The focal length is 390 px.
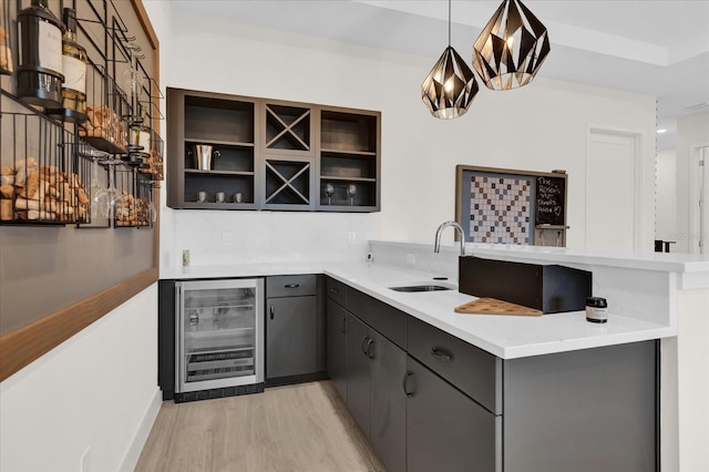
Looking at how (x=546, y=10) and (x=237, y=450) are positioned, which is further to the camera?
(x=546, y=10)

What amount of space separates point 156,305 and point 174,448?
896 millimetres

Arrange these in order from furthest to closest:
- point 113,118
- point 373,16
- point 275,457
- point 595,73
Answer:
1. point 595,73
2. point 373,16
3. point 275,457
4. point 113,118

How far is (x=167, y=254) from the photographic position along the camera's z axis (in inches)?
118

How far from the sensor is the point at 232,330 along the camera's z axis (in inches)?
114

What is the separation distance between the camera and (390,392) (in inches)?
71.5

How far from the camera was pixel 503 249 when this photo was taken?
2.09 metres

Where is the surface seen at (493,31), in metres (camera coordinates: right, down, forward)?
(0.61, -0.89, 1.70)

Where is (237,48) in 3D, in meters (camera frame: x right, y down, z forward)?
(-1.02, -1.64, 3.39)

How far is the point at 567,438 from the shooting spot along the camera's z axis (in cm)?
121

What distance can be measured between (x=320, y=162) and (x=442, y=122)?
4.73 feet

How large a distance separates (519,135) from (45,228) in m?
4.48

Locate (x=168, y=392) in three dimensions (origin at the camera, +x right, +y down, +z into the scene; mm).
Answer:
(-1297, 1096, 2719)

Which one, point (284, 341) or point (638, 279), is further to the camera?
point (284, 341)

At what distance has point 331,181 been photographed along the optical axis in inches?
144

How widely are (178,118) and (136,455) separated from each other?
7.50 feet

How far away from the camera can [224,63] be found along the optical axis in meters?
3.36

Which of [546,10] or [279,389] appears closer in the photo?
[279,389]

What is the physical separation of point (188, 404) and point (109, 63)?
2.16 metres

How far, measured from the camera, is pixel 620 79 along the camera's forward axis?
179 inches

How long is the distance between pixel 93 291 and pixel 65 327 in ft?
1.07

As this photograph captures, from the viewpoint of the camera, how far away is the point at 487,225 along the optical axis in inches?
166

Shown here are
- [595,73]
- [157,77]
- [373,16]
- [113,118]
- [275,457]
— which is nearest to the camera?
[113,118]
